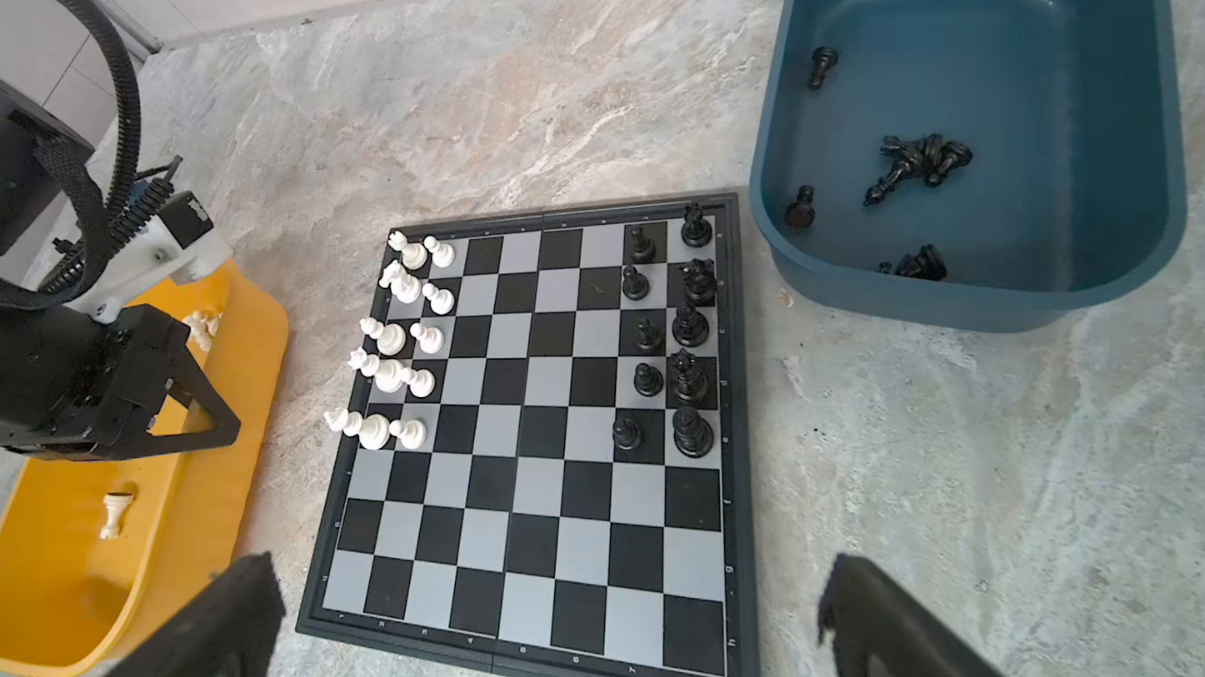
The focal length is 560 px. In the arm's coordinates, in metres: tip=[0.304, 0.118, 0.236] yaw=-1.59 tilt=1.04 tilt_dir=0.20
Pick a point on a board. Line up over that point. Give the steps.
Board: pixel (523, 551)
Where the gripper would land: (695, 610)
Offset right in the picture ≈ -0.086 m
Offset up in the picture ≈ 0.026 m
Picture right, in the arm's axes = (cos(yaw), sin(yaw)) = (cos(-1.59), sin(-1.59)) = (-0.019, -1.000)
Picture up, in the arm's axes = (-sin(yaw), cos(yaw)) = (1.000, -0.019)
Move = offset right × picture right + offset up × picture up = -0.086 × (-0.019, -1.000) + 0.026 × (1.000, -0.019) = (0.028, 0.086) m
Target = tip + move = (0.304, 0.118) + (0.028, 0.086) = (0.332, 0.204) m
Length of the move = √(0.028² + 0.086²) = 0.090 m
Lined up to begin with (within 0.02 m)? 0.090 ≥ 0.02, so no
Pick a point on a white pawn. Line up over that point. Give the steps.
White pawn: pixel (390, 336)
Where the gripper would land: (695, 610)
Offset right in the picture ≈ -0.178 m
Offset up in the picture ≈ 0.150 m
Picture right, in the arm's axes = (cos(yaw), sin(yaw)) = (cos(-1.59), sin(-1.59)) = (-0.019, -1.000)
Picture up, in the arm's axes = (-sin(yaw), cos(yaw)) = (1.000, -0.019)
Move = offset right × picture right + offset up × picture up = -0.178 × (-0.019, -1.000) + 0.150 × (1.000, -0.019) = (0.153, 0.175) m
Target = tip + move = (0.304, 0.118) + (0.153, 0.175) = (0.457, 0.293) m
Length of the move = √(0.153² + 0.175²) = 0.232 m
Lined up to begin with (within 0.02 m)? 0.232 ≥ 0.02, so no
